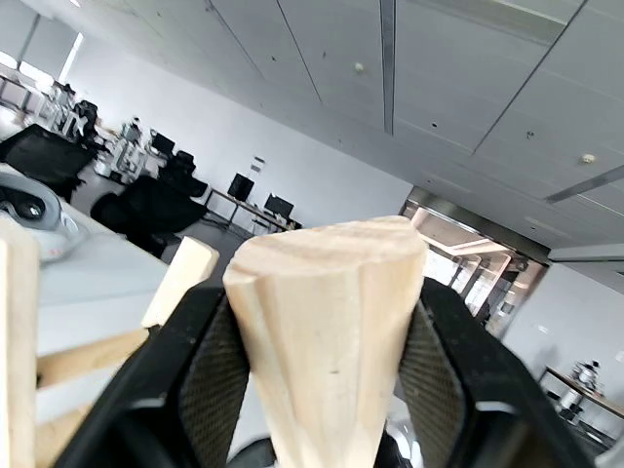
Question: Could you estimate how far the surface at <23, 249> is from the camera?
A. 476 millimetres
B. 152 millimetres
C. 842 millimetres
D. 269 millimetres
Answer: B.

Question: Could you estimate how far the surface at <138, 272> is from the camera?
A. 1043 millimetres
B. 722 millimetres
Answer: B.

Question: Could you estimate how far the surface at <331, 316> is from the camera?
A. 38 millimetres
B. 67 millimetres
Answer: B.

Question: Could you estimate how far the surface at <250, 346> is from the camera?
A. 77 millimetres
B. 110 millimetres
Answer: A.

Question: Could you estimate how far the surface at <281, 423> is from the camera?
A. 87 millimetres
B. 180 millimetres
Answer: A.

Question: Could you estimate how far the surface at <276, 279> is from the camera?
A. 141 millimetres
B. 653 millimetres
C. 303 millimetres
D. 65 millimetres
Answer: D.

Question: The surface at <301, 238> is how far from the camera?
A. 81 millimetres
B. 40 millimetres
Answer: A.

